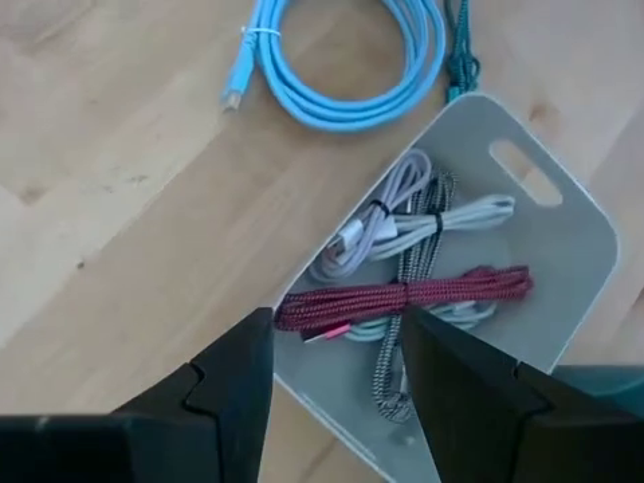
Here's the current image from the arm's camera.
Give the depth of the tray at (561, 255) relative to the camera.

29.8 cm

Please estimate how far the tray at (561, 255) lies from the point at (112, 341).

29.3 cm

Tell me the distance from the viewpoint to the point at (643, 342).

37.4 cm

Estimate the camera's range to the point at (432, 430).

9.0 cm

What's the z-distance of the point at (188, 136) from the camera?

27.9 cm

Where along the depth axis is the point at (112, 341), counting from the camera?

25.0 cm

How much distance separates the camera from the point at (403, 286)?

28.1 cm

